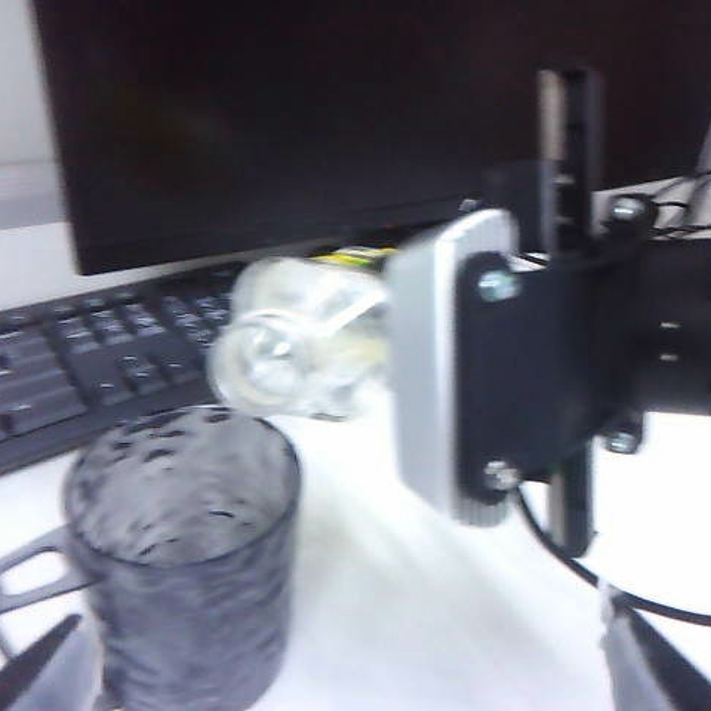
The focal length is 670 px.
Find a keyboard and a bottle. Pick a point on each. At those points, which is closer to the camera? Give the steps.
Keyboard: at (59, 372), depth: about 37.5 cm
Bottle: at (296, 357), depth: about 20.3 cm
Comparison: 20.3 < 37.5
Answer: bottle
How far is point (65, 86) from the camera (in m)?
0.312
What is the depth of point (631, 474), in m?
0.397
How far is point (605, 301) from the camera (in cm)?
19.0
